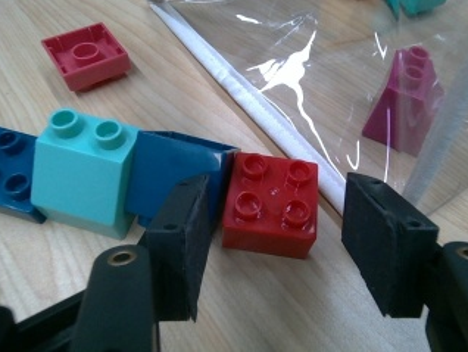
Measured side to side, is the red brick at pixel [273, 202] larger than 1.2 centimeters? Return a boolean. True
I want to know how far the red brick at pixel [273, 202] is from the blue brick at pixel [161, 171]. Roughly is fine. Roughly 4 centimeters.
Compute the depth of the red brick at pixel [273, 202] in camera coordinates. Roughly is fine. Roughly 11 centimeters.
